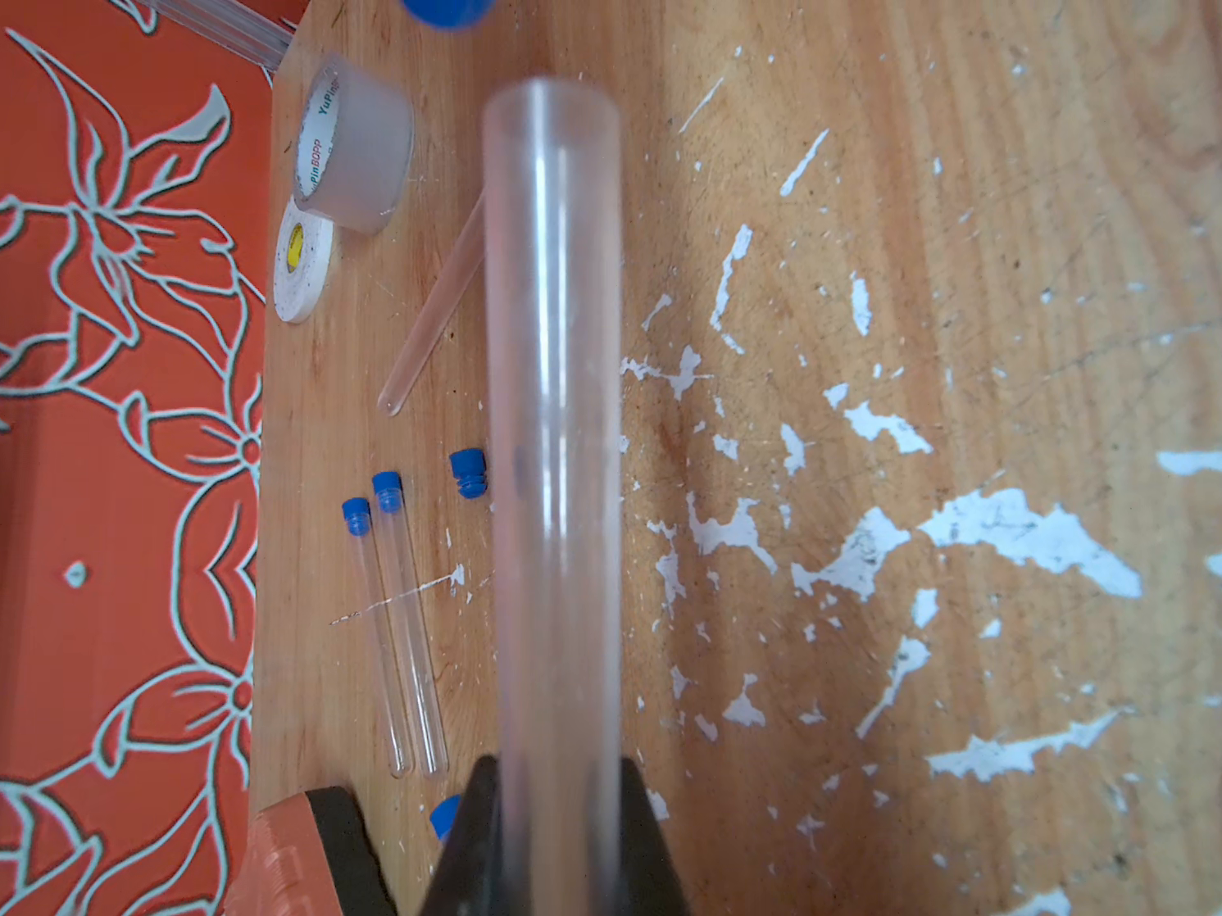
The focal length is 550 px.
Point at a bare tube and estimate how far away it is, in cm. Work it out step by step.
Position in the image: (547, 514)
Endpoints: (494, 531), (619, 530)
Apparent size = √((619 - 494)² + (531 - 530)²) = 125 px
Real size ≈ 1.5 cm
Depth = focal length × real size / apparent size = 550 × 1.5 / 125 = 6.6 cm
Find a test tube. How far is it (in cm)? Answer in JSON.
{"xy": [406, 612], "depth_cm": 31.7}
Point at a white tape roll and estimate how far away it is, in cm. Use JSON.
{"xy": [302, 260], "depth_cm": 47.3}
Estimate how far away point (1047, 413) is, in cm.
12.0
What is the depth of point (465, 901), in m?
0.067
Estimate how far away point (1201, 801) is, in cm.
10.0
